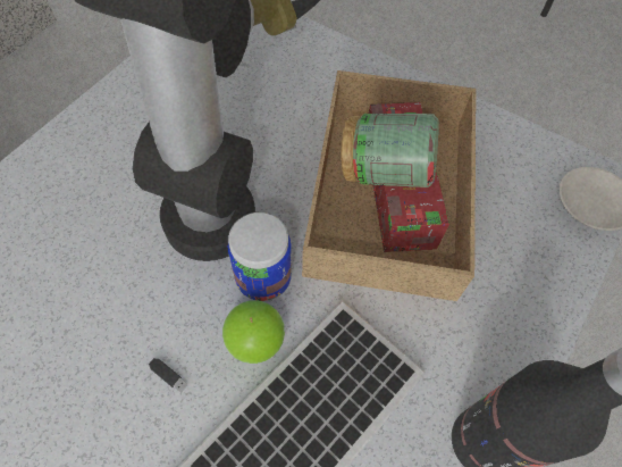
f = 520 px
Operator: Find which of the bottle at (x=552, y=411) and the keyboard at (x=296, y=424) lies farther from the camera.
a. the keyboard
b. the bottle
Robot: a.
Operator: How far from the camera would you say the jar at (x=260, y=256) is?
a. 1.793 meters
b. 0.837 meters
c. 1.225 meters
d. 0.572 meters
Robot: d.
Operator: How far is pixel (x=107, y=299) from where the picture was taken?
a. 2.164 meters
b. 0.359 meters
c. 1.189 meters
d. 0.653 meters
Robot: d.
Operator: How far does pixel (x=545, y=345) lie from the point of view of this shot?
a. 0.639 meters
b. 0.351 meters
Robot: a.
Operator: Pixel (x=454, y=211) and the keyboard at (x=296, y=424): distance?
a. 0.512 meters
b. 0.177 meters
c. 0.360 meters
d. 0.252 meters
Robot: c.
Operator: how much farther is pixel (x=570, y=464) compared to pixel (x=368, y=91)
a. 1.352 meters
b. 0.615 meters
c. 2.973 meters
d. 6.539 meters
Robot: b.
